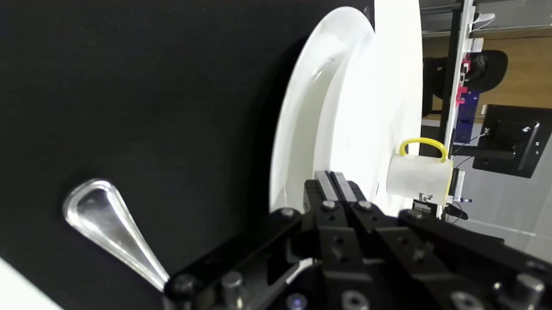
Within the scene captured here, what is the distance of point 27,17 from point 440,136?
2.48 m

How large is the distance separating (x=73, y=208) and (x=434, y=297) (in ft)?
0.37

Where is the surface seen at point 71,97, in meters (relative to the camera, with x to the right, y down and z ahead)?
(-0.067, -0.019, 0.099)

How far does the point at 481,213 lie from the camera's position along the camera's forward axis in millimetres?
4069

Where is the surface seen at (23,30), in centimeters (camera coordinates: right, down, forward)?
(-7.2, -3.6, 8.6)

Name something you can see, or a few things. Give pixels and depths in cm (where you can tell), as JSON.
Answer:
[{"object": "smaller white plate", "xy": [362, 107]}, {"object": "metal cutlery handle", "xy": [108, 220], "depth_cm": 11.3}, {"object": "larger white plate", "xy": [295, 142]}]

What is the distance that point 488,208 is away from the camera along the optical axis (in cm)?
399.1

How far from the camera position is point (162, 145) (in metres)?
0.13

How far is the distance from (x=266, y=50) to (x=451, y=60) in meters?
2.10

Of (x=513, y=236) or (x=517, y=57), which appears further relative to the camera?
(x=513, y=236)

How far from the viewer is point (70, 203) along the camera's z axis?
10.2 cm

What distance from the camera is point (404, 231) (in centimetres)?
10.3

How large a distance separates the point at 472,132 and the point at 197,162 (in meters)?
2.98

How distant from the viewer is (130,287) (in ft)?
0.42

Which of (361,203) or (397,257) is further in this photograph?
(361,203)

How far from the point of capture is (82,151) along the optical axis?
0.341 ft

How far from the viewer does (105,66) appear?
0.11 metres

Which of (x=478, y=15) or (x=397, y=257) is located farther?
(x=478, y=15)
